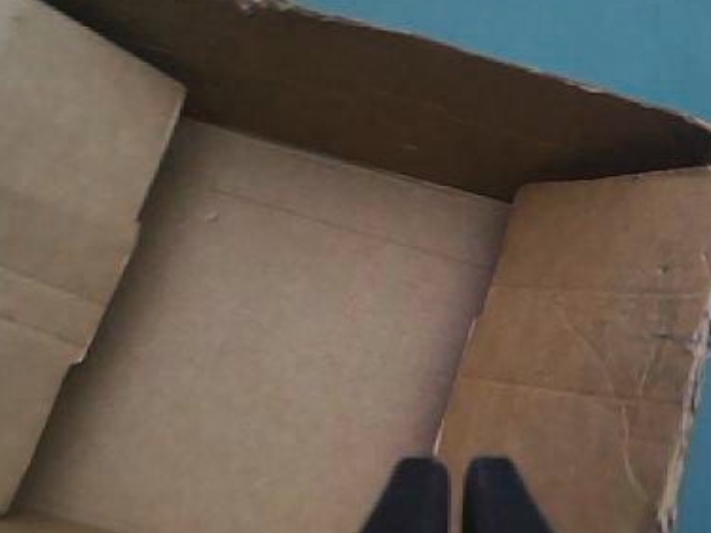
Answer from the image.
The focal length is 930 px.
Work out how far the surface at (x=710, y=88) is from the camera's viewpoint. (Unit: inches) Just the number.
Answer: 16.6
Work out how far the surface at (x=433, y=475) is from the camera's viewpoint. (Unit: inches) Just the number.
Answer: 4.3
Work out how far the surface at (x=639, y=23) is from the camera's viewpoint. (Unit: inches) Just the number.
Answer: 16.9
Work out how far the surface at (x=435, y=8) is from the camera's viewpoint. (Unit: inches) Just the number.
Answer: 17.1
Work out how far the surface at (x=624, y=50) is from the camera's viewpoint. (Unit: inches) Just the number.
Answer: 16.8
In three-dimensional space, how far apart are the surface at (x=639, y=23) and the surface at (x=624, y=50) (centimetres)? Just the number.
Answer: 1.6
